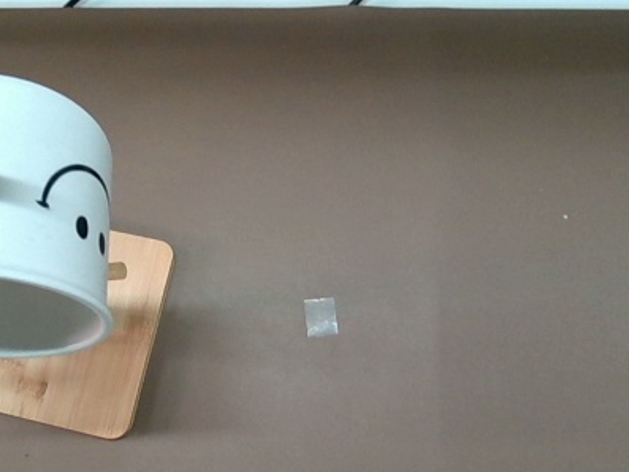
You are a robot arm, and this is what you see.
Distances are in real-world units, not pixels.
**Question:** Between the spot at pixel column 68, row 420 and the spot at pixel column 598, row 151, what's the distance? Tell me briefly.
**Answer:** Estimated: 48.1 cm.

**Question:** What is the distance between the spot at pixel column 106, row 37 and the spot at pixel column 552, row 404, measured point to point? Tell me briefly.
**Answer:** ~48.4 cm

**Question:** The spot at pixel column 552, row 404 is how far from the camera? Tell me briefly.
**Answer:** Depth: 47.9 cm.

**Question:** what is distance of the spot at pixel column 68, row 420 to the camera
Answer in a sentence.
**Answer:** I'd say 43.9 cm.

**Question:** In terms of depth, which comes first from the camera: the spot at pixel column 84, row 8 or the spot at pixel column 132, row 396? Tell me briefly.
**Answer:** the spot at pixel column 132, row 396

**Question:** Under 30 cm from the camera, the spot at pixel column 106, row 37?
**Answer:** no

